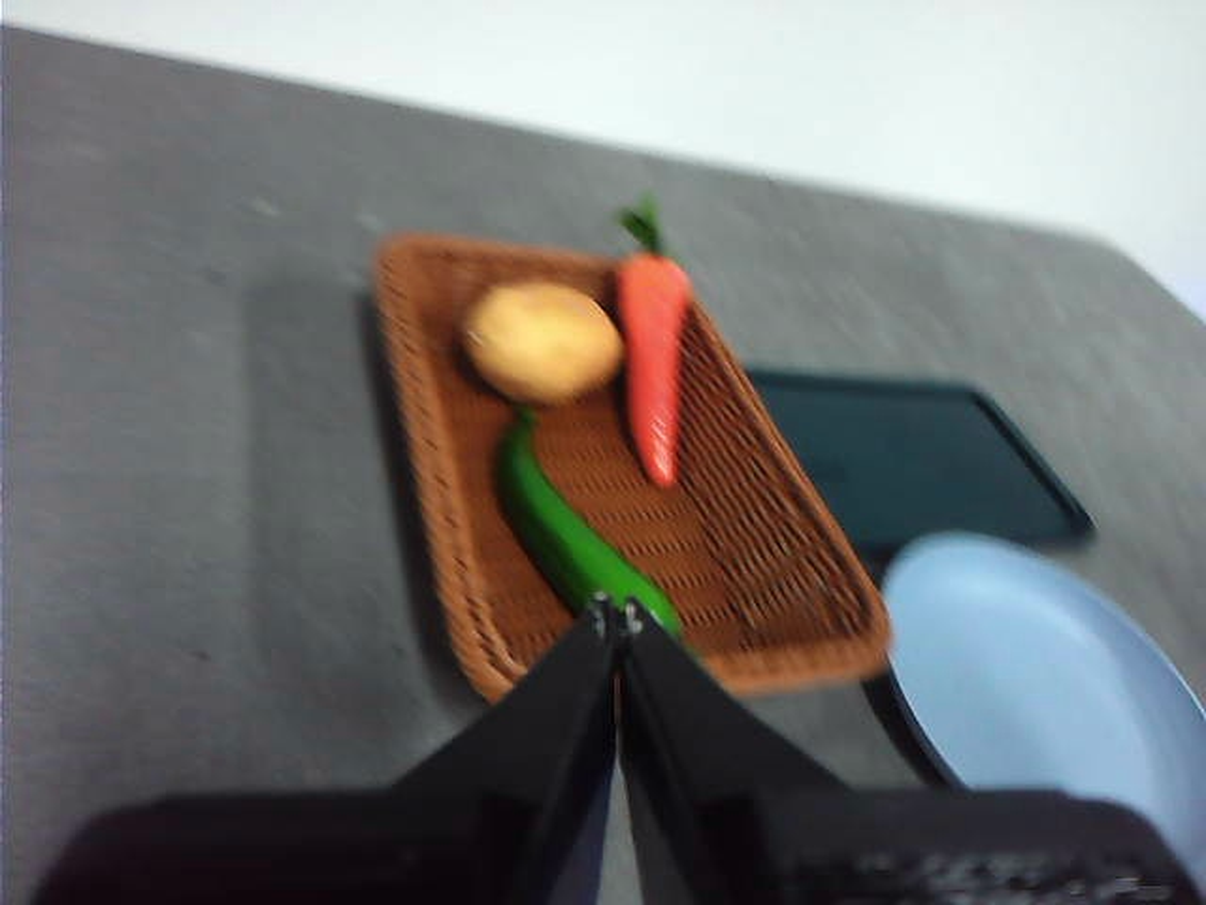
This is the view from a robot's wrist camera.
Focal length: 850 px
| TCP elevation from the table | 21.1cm |
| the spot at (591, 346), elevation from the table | 5.9cm |
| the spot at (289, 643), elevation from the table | 0.0cm |
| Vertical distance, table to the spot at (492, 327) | 5.8cm |
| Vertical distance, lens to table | 31.0cm |
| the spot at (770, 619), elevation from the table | 2.2cm |
